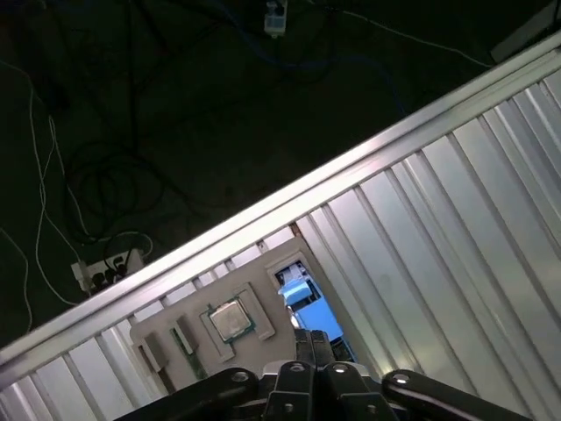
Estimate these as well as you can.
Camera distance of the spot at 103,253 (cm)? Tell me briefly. In this image, the depth of the spot at 103,253 is roughly 118.6cm.
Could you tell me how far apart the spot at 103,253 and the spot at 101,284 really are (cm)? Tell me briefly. The segment joining the spot at 103,253 and the spot at 101,284 has a length of 10.9cm.
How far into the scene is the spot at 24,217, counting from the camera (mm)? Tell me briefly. The distance between the lens and the spot at 24,217 is 1196mm.
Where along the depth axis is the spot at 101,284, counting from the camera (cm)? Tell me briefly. The spot at 101,284 sits 114.7cm from the camera.
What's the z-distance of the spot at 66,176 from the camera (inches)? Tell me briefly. Along the camera's viewing axis, the spot at 66,176 is 47.2in out.
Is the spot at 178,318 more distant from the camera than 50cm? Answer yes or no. no
